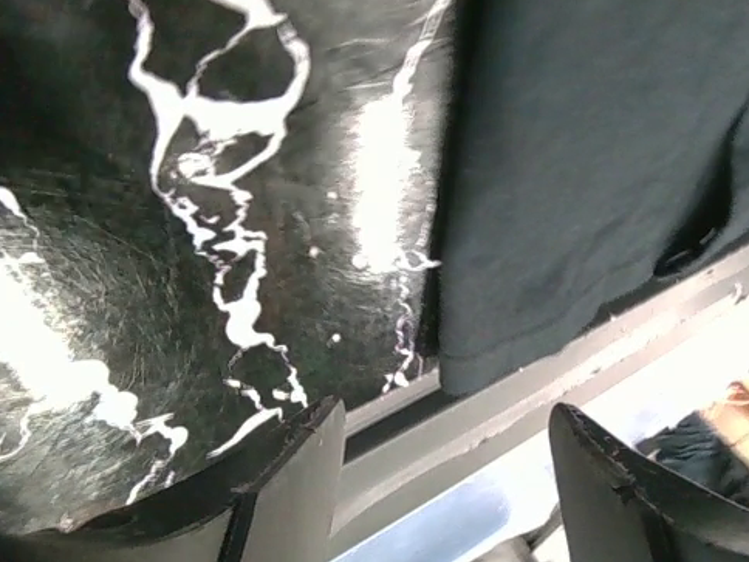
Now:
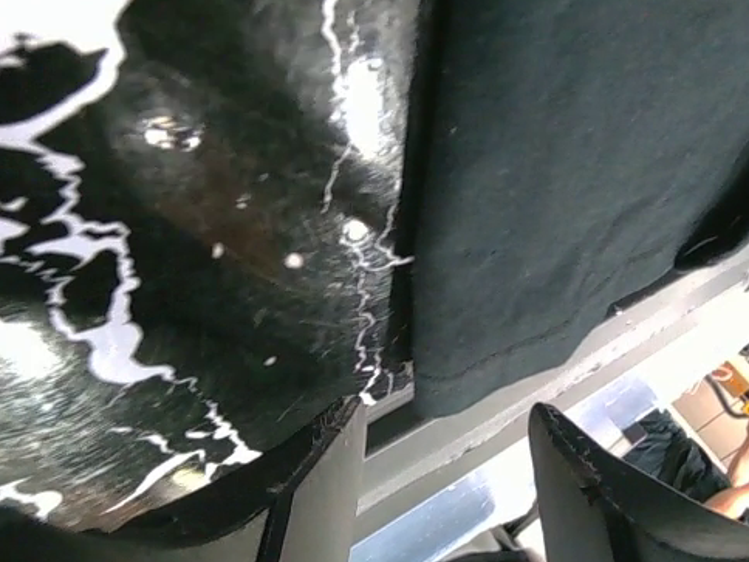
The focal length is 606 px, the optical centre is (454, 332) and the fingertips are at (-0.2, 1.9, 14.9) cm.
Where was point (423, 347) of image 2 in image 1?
[446, 331]
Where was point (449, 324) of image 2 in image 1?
[467, 312]
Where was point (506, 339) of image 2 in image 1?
[512, 328]
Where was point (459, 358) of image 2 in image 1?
[475, 341]
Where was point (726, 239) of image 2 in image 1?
[695, 251]
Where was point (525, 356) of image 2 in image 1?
[527, 343]
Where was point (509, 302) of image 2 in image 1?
[513, 297]
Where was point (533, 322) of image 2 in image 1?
[532, 315]
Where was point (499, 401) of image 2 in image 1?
[510, 393]
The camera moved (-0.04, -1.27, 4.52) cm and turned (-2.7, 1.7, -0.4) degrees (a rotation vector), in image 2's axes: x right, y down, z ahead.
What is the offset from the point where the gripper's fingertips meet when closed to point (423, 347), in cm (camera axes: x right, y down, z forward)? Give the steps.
Match in image 1: (446, 331)
Lens distortion: small
Corrected for the turn = (446, 331) rotated by (2.7, -1.7, 0.4) degrees = (428, 302)
Shift in y = 302 − 347 = -45 px
Pixels from centre = 302 − 332 = -30 px
Depth = (focal length × move down − pixels from centre × move ahead) / shift = (606 × (-1.27) − (-30) × 4.52) / (-45) = (-769.62 − (-135.6)) / (-45) = -634.02 / (-45) = 14.1 cm
Right of the camera = (x − centre x) × depth / focal length = (423 − 454) × 14.1 / 606 = -0.7 cm
Down from the camera = (y − centre y) × depth / focal length = (347 − 332) × 14.1 / 606 = 0.3 cm
From the fingertips = (right, down, depth) − fingertips = (-0.7, 0.3, 14.1) − (-0.2, 1.9, 14.9) = (-0.5, -1.6, -0.8) cm
Would the fingertips close on that exact spot? maybe
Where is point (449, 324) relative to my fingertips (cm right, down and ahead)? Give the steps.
Match in image 1: (467, 312)
Lens distortion: small
Corrected for the turn = (467, 312) rotated by (2.7, -1.7, 0.4) degrees = (449, 283)
Shift in y = 283 − 324 = -41 px
Pixels from centre = 283 − 332 = -49 px
Depth = (focal length × move down − pixels from centre × move ahead) / shift = (606 × (-1.27) − (-49) × 4.52) / (-41) = (-769.62 − (-221.48)) / (-41) = -548.14 / (-41) = 13.4 cm
Right of the camera = (x − centre x) × depth / focal length = (449 − 454) × 13.4 / 606 = -0.1 cm
Down from the camera = (y − centre y) × depth / focal length = (324 − 332) × 13.4 / 606 = -0.2 cm
From the fingertips = (right, down, depth) − fingertips = (-0.1, -0.2, 13.4) − (-0.2, 1.9, 14.9) = (0.1, -2.1, -1.5) cm
Would the fingertips close on that exact spot? no
